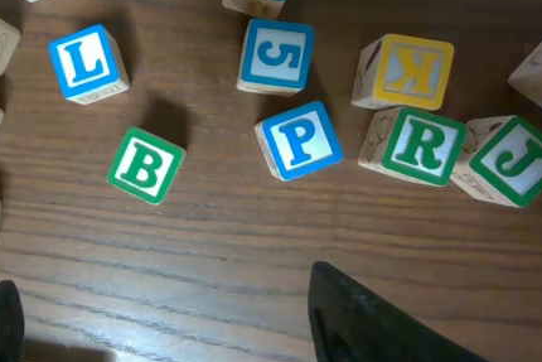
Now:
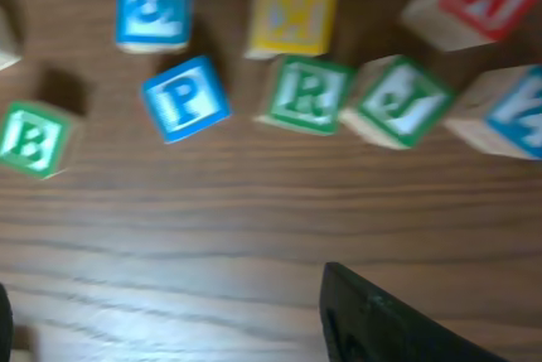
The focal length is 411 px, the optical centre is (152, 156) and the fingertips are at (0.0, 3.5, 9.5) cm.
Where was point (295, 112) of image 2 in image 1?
[407, 162]
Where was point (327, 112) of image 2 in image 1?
[439, 165]
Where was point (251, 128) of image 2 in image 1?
[353, 173]
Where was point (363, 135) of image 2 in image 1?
[468, 190]
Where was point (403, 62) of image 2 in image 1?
[516, 123]
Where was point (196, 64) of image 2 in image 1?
[313, 108]
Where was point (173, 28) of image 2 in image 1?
[292, 72]
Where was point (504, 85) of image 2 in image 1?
out of view
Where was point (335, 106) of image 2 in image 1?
[448, 160]
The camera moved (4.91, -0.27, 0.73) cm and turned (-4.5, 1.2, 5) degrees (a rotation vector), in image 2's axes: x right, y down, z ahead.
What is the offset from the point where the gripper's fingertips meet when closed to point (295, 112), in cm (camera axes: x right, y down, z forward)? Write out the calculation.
In image 1: (407, 162)
Lens distortion: small
Without the rotation = (407, 162) rotated by (4.5, -1.2, -5) degrees = (394, 108)
Parallax in x = 394 - 295 = 99 px
Pixels from centre = 394 - 152 = 242 px
Depth = (focal length × move right - pixels from centre × move ahead) / parallax = (411 × 4.91 - 242 × 0.73) / 99 = (2018.01 - 176.66) / 99 = 1841.35 / 99 = 18.6 cm
Right of the camera = (x - centre x) × depth / focal length = (295 - 152) × 18.6 / 411 = 6.5 cm
Down from the camera = (y - centre y) × depth / focal length = (112 - 156) × 18.6 / 411 = -2.0 cm
Offset = (right, down, depth) - fingertips = (6.5, -2.0, 18.6) - (0.0, 3.5, 9.5) = (6.5, -5.5, 9.1) cm
Would the fingertips close on that exact spot? no
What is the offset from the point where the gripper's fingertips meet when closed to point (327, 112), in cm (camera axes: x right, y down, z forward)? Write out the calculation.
In image 1: (439, 165)
Lens distortion: small
Without the rotation = (439, 165) rotated by (4.5, -1.2, -5) degrees = (426, 108)
Parallax in x = 426 - 327 = 99 px
Pixels from centre = 426 - 152 = 274 px
Depth = (focal length × move right - pixels from centre × move ahead) / parallax = (411 × 4.91 - 274 × 0.73) / 99 = (2018.01 - 200.02) / 99 = 1817.99 / 99 = 18.4 cm
Right of the camera = (x - centre x) × depth / focal length = (327 - 152) × 18.4 / 411 = 7.8 cm
Down from the camera = (y - centre y) × depth / focal length = (112 - 156) × 18.4 / 411 = -2.0 cm
Offset = (right, down, depth) - fingertips = (7.8, -2.0, 18.4) - (0.0, 3.5, 9.5) = (7.8, -5.5, 8.9) cm
Would the fingertips close on that exact spot? no
